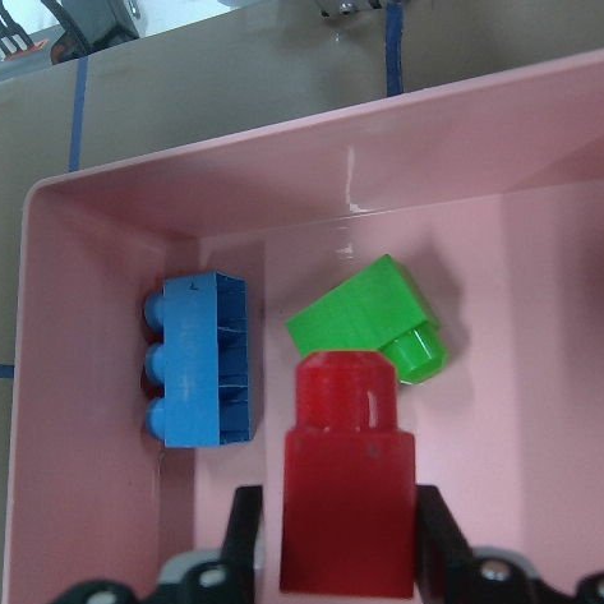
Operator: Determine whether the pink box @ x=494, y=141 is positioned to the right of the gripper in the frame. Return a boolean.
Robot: True
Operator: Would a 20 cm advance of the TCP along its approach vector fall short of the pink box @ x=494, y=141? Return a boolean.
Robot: False
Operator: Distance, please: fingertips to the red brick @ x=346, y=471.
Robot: 2.7 cm.
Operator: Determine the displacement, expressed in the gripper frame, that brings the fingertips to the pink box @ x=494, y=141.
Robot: 7.1 cm right / 11.5 cm up / 9.6 cm forward.
